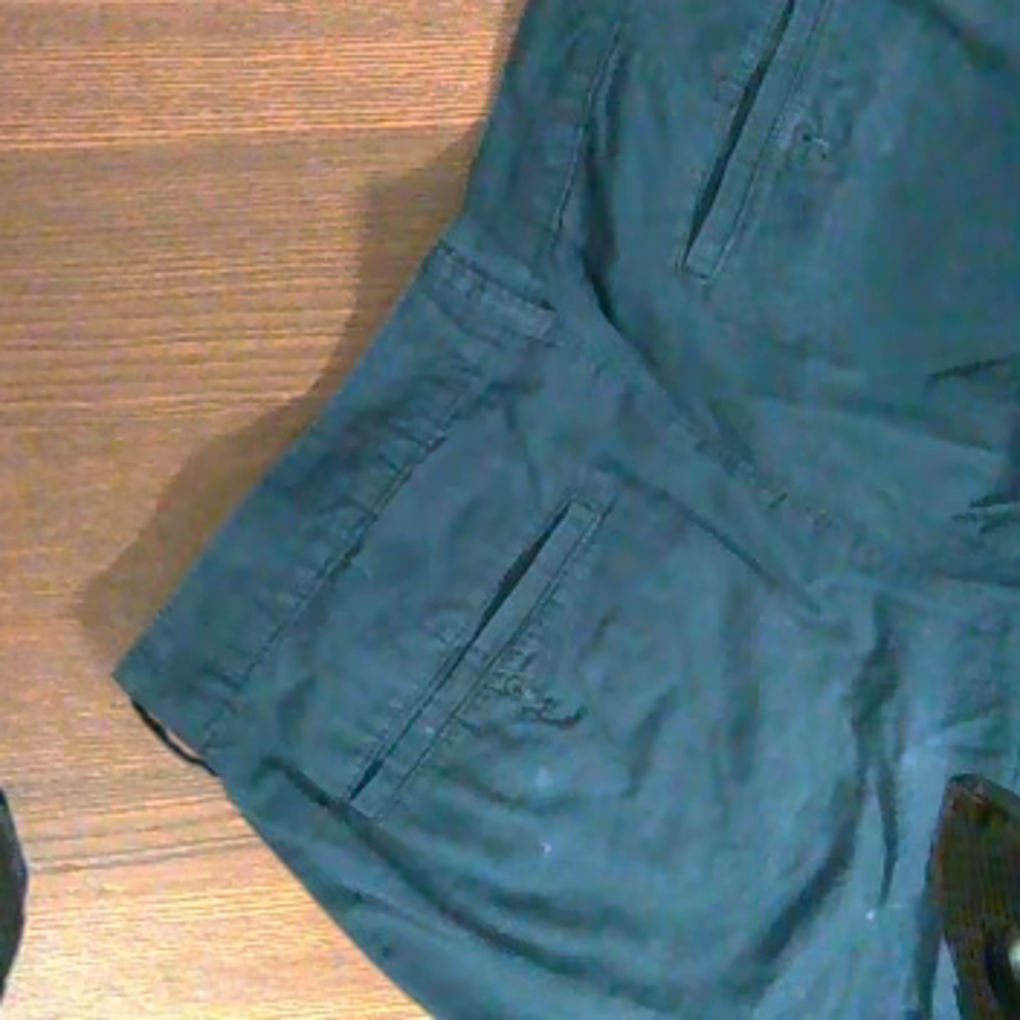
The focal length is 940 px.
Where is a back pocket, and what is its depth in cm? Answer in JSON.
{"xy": [534, 566], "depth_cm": 35.8}
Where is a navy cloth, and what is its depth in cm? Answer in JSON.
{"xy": [838, 482], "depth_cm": 37.0}
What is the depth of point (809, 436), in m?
0.37
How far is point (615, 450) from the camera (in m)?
0.36
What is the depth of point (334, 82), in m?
0.36
